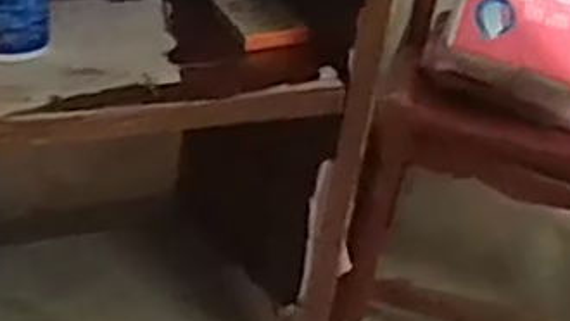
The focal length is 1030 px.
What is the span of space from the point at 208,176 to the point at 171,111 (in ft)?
1.654

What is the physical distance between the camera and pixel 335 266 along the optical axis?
1.039m

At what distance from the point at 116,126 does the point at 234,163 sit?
513 mm

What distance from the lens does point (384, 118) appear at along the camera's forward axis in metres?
1.117

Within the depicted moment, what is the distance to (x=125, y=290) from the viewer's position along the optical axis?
130.2cm

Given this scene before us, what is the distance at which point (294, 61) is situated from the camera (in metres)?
0.956

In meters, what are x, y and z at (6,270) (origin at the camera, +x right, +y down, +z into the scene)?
(-0.361, 0.142, 1.315)

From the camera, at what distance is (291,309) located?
1.060 metres

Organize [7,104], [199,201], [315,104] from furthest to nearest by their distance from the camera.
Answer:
1. [199,201]
2. [315,104]
3. [7,104]

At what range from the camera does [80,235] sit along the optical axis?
1.363 m

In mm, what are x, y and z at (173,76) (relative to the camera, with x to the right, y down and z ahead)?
(-98, -73, 897)

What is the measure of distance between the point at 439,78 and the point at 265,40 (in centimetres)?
28.1

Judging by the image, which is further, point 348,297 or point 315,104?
point 348,297

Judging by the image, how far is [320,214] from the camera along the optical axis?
1007 mm

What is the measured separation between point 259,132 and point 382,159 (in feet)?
0.838

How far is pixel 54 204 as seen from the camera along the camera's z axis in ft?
4.432

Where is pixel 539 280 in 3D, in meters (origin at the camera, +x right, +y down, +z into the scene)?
(0.323, 0.152, 1.316)

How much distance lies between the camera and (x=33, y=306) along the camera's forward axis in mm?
1282

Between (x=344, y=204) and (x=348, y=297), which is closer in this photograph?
(x=344, y=204)

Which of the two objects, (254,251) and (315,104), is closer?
(315,104)

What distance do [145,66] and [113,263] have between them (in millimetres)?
490

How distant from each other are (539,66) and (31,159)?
0.659 m

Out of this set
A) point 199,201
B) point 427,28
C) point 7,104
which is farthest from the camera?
point 199,201
